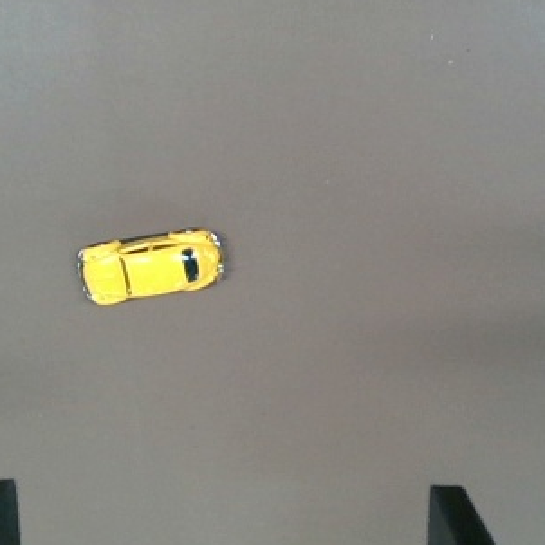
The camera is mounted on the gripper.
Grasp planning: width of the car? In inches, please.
1.8 inches
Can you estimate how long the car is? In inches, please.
4.4 inches
